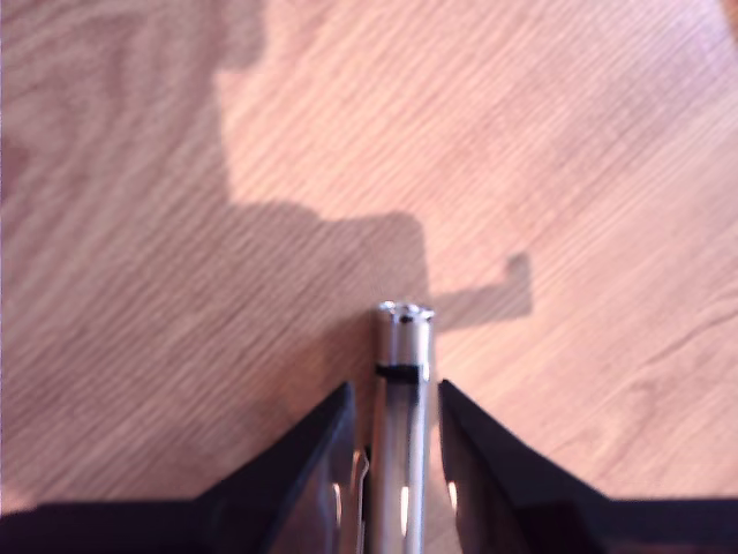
the point at (586, 384) camera distance = 17.6 centimetres
the point at (633, 530) distance to camera = 5.3 centimetres
camera depth of the point at (174, 320) = 13.8 centimetres
depth to the metallic laser pointer near (401, 380) = 13.8 centimetres
the point at (145, 394) distance from lens = 13.9 centimetres
